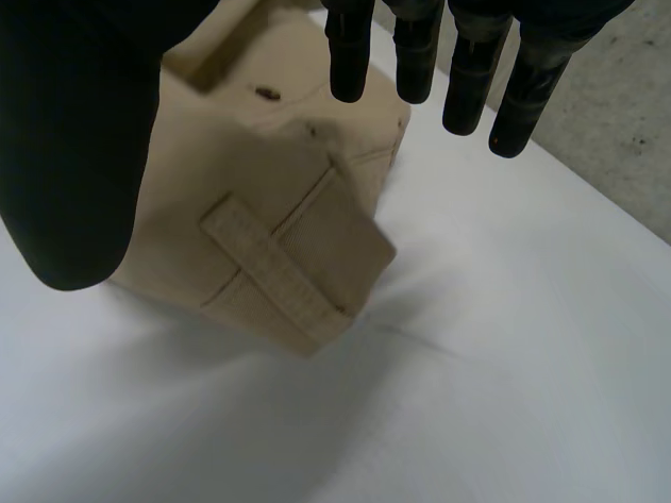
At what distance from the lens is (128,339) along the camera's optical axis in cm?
15.5

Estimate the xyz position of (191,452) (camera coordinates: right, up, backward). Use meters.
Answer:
(-0.048, -0.067, -0.139)

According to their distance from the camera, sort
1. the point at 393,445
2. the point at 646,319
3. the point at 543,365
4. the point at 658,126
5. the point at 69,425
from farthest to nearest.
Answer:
the point at 658,126 > the point at 646,319 > the point at 543,365 > the point at 393,445 > the point at 69,425

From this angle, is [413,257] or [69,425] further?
[413,257]

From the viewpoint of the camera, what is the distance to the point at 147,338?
0.520 feet

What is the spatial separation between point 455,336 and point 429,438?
2.64 inches

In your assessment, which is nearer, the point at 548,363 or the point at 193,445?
the point at 193,445

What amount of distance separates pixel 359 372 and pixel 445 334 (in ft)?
0.210

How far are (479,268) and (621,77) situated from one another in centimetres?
43.6

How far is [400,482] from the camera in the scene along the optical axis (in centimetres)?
16.1

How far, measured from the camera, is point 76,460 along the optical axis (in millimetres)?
123

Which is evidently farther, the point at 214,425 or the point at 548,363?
the point at 548,363

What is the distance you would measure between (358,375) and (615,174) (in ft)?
1.817

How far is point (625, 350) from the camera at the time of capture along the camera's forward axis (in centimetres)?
29.6

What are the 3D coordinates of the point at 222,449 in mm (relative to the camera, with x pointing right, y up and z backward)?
(-39, -68, -144)

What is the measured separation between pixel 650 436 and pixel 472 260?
5.58 inches

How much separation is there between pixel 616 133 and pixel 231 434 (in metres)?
0.620

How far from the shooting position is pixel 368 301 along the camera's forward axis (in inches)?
8.76

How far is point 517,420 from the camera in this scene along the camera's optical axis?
0.207 metres

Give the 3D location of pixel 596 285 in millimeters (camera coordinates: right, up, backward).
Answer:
(219, -29, -351)

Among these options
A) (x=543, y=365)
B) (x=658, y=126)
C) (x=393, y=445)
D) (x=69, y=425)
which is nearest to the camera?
(x=69, y=425)

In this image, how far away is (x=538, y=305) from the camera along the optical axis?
0.289m

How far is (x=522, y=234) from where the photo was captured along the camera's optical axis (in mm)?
360
